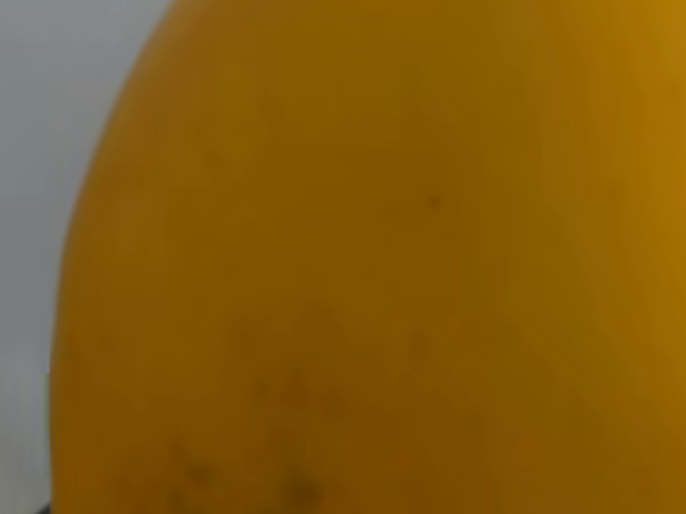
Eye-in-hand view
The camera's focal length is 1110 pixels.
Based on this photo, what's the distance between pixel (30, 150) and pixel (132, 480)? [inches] Around 3.3 in, point to point.
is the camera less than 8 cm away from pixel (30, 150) No.
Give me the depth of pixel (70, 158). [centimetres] I'd say 15.0 cm.
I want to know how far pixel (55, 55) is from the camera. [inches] Approximately 5.8 in.
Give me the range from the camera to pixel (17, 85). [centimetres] It's roughly 14.9 cm from the lens.
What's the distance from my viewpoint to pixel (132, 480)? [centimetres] Roughly 7.8 cm.
